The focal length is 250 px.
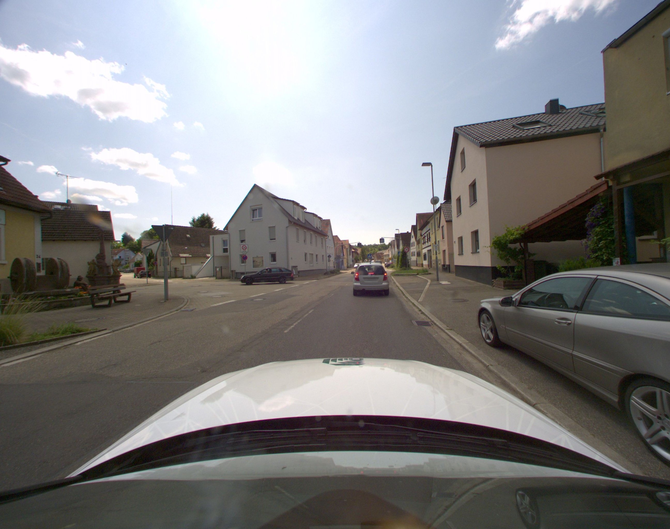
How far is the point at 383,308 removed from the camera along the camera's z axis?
8682 mm

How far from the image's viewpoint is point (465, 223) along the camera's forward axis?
16363 millimetres

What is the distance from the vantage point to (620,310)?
2.25m

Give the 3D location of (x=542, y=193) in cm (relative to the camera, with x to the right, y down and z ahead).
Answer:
(944, -318, 1163)

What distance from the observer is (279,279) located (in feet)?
69.9

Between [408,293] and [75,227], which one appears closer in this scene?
[408,293]

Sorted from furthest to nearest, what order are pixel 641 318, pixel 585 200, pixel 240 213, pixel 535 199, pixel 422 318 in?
pixel 240 213 → pixel 535 199 → pixel 585 200 → pixel 422 318 → pixel 641 318

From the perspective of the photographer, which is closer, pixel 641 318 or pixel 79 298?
pixel 641 318

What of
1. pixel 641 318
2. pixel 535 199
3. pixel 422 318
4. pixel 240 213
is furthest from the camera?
pixel 240 213

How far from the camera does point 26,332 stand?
16.9 feet

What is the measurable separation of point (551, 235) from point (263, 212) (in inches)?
1063

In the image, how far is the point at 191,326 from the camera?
6.30 metres

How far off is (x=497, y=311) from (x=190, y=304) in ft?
34.2

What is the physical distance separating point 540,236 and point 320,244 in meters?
32.4

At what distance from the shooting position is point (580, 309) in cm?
259

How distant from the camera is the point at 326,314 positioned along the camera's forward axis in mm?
7673

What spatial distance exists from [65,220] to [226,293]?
801 inches

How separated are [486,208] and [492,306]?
1009cm

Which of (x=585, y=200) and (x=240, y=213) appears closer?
(x=585, y=200)

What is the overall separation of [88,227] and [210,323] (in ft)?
81.0

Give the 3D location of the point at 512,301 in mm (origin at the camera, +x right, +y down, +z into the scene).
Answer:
(2526, 561, 3670)

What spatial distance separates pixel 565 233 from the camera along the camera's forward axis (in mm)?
10404

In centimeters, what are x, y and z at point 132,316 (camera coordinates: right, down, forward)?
(-624, 160, 754)
